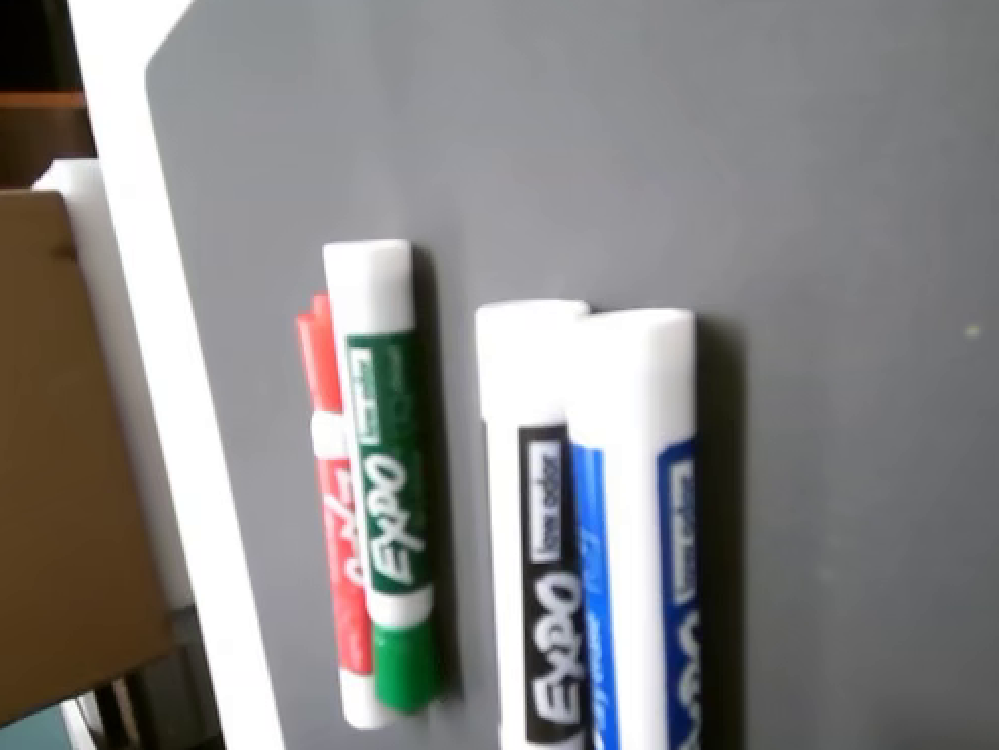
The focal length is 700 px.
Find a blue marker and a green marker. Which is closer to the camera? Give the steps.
Blue marker: at (635, 355), depth ≈ 9.3 cm
Green marker: at (367, 274), depth ≈ 15.0 cm
Depths: 9.3 < 15.0
Closer: blue marker
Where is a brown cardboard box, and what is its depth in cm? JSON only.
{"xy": [3, 594], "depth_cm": 60.1}
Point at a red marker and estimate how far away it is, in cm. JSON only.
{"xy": [363, 712], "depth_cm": 20.2}
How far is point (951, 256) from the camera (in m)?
0.07
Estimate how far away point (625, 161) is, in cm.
10.6
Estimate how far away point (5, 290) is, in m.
0.57
